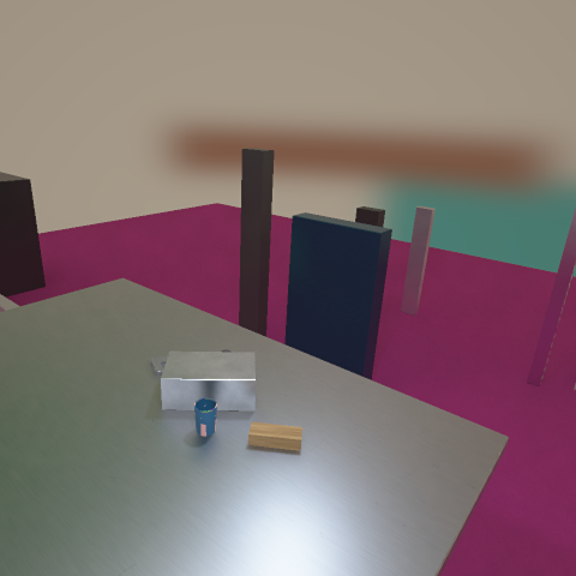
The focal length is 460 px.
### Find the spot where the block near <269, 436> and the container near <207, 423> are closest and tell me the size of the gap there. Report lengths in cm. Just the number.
6.1

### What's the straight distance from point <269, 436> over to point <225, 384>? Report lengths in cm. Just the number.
13.0

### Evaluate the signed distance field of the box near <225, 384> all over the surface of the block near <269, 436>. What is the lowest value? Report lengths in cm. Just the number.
6.0

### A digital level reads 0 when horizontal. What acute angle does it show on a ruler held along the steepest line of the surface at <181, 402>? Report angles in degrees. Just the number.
90

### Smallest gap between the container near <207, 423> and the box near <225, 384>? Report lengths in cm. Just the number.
3.6

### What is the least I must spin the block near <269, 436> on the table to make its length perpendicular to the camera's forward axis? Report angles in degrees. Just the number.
4

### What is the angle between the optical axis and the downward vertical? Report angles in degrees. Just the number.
69

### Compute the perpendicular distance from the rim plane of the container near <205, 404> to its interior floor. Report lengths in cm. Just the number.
4.8

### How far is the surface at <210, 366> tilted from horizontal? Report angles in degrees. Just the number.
0

